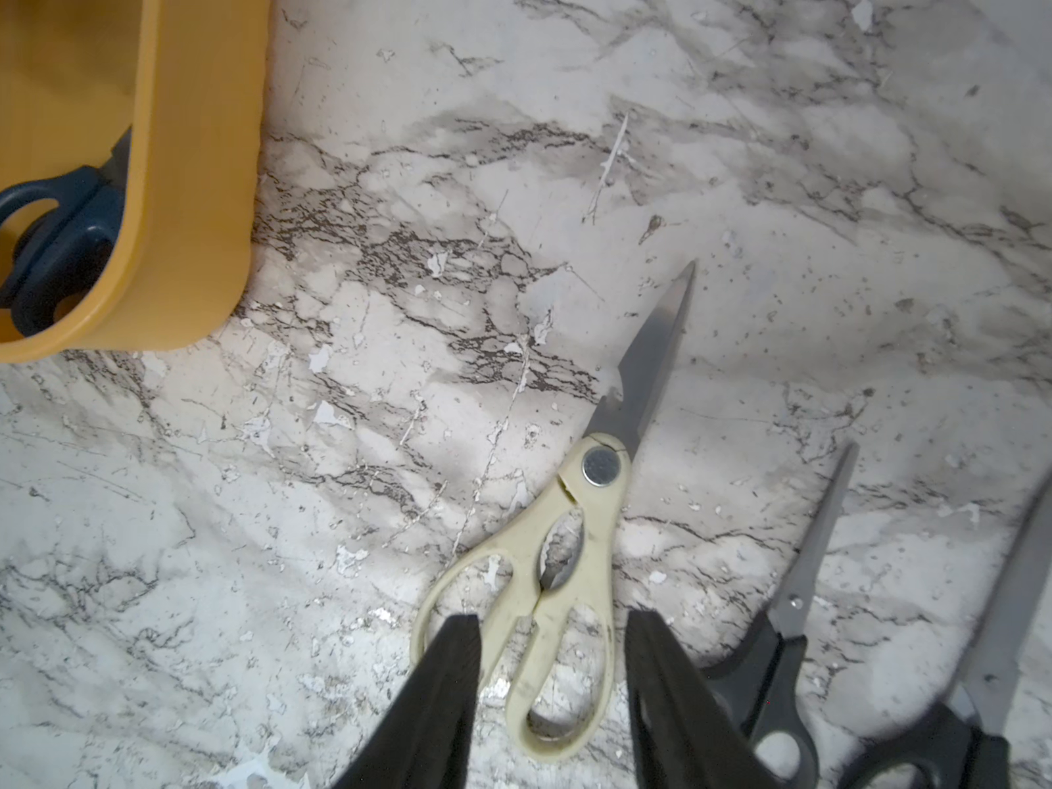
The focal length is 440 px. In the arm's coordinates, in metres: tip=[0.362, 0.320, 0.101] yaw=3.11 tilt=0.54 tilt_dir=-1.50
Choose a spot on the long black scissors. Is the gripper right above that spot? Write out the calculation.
Long black scissors: pixel (955, 746)
Where the gripper would land: (556, 540)
Gap right in the picture ≈ 0.148 m
Gap up in the picture ≈ -0.066 m
Picture right, in the arm's axes = (cos(yaw), sin(yaw)) = (cos(3.11), sin(3.11)) = (-1.000, 0.032)
Picture up, in the arm's axes = (-sin(yaw), cos(yaw)) = (-0.032, -1.000)
Move = gap right × picture right + gap up × picture up = 0.148 × (-1.000, 0.032) + (-0.066) × (-0.032, -1.000) = (-0.146, 0.071) m
Goal = tip + move = (0.362, 0.320) + (-0.146, 0.071) = (0.216, 0.391) m
Distance to move = √((-0.146)² + 0.071²) = 0.162 m
Lined up (within 0.02 m)? 0.162 ≥ 0.02, so no
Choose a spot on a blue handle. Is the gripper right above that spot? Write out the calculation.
Blue handle: pixel (74, 187)
Where the gripper would land: (556, 540)
Gap right in the picture ≈ -0.202 m
Gap up in the picture ≈ 0.136 m
Picture right, in the arm's axes = (cos(yaw), sin(yaw)) = (cos(3.11), sin(3.11)) = (-1.000, 0.032)
Picture up, in the arm's axes = (-sin(yaw), cos(yaw)) = (-0.032, -1.000)
Move = gap right × picture right + gap up × picture up = -0.202 × (-1.000, 0.032) + 0.136 × (-0.032, -1.000) = (0.198, -0.142) m
Goal = tip + move = (0.362, 0.320) + (0.198, -0.142) = (0.560, 0.178) m
Distance to move = √(0.198² + (-0.142)²) = 0.244 m
Lined up (within 0.02 m)? 0.244 ≥ 0.02, so no
